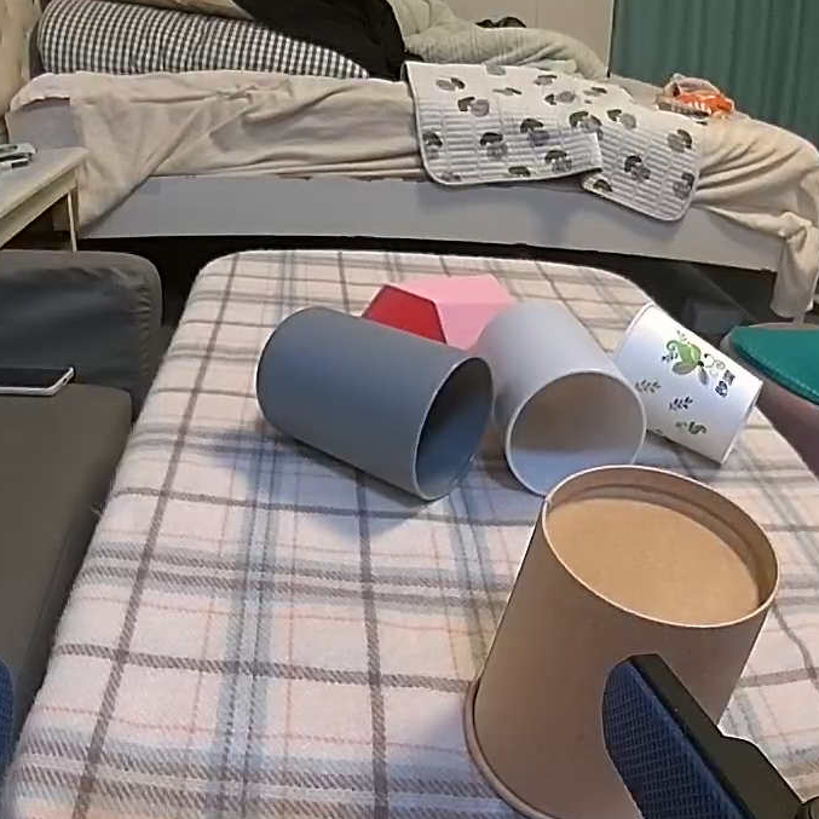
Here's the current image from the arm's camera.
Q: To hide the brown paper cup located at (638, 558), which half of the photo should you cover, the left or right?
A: Right
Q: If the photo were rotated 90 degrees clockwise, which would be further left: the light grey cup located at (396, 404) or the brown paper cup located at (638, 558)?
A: The brown paper cup
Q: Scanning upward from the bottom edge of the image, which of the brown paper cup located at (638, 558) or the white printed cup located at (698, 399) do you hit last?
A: The white printed cup
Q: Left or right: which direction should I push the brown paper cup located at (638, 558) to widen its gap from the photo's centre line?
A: Right
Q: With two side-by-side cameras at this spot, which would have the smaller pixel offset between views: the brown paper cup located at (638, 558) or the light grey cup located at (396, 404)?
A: The light grey cup
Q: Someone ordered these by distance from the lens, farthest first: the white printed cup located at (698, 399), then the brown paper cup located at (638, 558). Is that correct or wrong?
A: Correct
